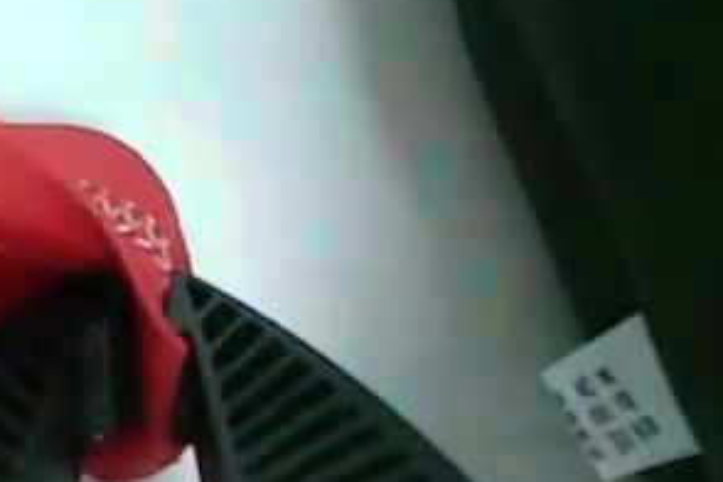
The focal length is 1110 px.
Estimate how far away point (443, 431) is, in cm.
13.2
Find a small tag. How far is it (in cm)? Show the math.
Location: (618, 399)
Edges: (590, 343), (652, 468)
Span in the image = √((652 − 590)² + (468 − 343)²) = 140 px
Real span ≈ 1.4 cm
Depth = focal length × real span / span in the image = 1110 × 1.4 / 140 = 11.1 cm
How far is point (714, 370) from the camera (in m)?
0.106
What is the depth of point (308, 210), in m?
0.135
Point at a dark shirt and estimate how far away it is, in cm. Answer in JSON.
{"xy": [598, 143], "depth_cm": 10.9}
